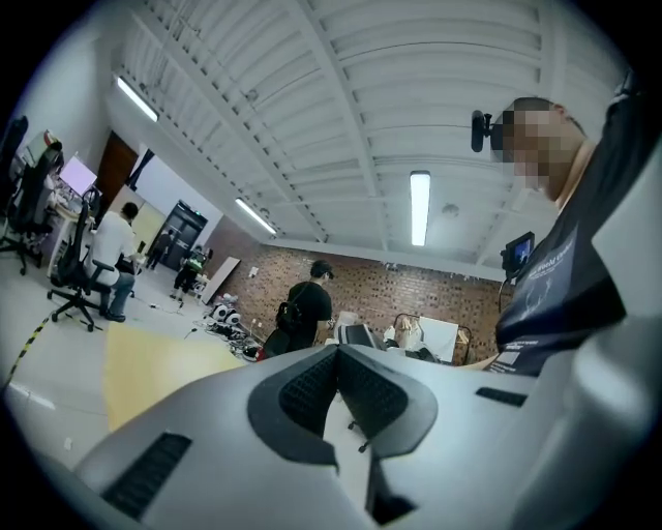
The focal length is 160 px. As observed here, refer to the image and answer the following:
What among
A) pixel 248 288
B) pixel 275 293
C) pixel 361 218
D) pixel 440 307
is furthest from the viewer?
pixel 248 288

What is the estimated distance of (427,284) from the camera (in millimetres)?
2406

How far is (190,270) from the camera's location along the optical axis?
278.6 centimetres

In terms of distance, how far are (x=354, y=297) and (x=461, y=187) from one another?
2351 millimetres

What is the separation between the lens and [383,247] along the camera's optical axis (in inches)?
117.69

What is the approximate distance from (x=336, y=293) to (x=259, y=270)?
2.554 metres

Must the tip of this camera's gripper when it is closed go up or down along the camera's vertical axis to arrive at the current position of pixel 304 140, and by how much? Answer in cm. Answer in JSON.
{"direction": "up", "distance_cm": 164.6}

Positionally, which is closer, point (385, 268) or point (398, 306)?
point (398, 306)

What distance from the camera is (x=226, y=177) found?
275.2cm

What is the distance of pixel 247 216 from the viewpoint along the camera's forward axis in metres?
3.963

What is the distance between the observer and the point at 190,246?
632.4 cm

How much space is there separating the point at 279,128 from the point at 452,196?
2.341 m

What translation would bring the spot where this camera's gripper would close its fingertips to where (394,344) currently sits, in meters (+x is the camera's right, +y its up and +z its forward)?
(0.699, -0.860, 1.545)

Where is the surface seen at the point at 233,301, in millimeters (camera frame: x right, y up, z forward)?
(-2887, -1016, 3972)

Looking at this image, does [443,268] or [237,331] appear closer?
[443,268]

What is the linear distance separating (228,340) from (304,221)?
2.779 meters

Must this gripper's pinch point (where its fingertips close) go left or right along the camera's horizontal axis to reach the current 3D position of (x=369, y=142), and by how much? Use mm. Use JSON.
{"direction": "right", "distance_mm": 385}

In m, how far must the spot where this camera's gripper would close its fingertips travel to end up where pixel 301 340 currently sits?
1.381

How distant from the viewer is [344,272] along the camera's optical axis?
3135mm

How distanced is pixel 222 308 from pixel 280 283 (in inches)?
63.82

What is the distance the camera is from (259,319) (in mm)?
3443

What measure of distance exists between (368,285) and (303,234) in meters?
2.286

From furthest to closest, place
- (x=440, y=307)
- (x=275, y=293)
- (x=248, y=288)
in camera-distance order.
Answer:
(x=248, y=288) → (x=275, y=293) → (x=440, y=307)

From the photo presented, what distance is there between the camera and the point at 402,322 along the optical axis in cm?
189.5

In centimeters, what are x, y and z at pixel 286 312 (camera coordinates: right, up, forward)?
(-44.0, -41.9, 136.5)

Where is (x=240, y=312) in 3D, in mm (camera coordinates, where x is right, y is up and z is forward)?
(-2540, -1244, 3789)

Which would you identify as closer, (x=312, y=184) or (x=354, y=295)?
(x=312, y=184)
